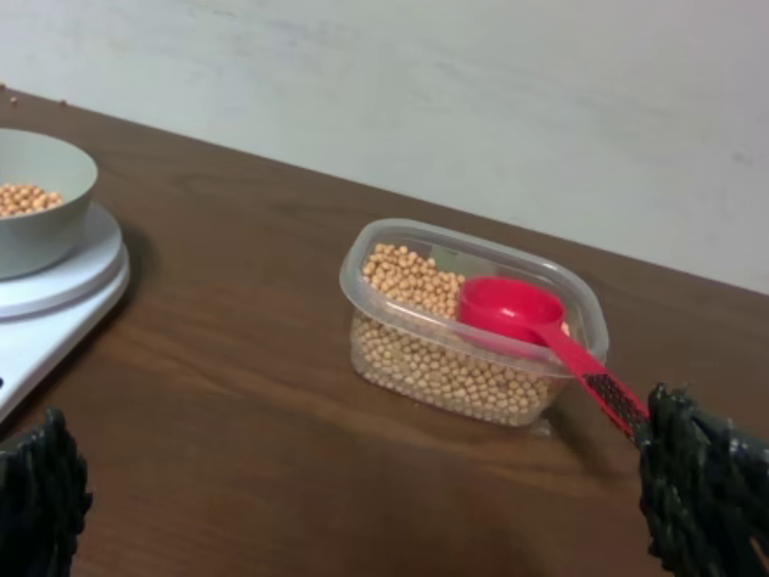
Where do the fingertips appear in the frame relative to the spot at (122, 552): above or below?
above
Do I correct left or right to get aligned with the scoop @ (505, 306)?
right
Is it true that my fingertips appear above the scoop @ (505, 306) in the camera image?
no
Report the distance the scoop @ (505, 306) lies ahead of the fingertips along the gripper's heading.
24.0 cm
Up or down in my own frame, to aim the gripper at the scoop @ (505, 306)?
down
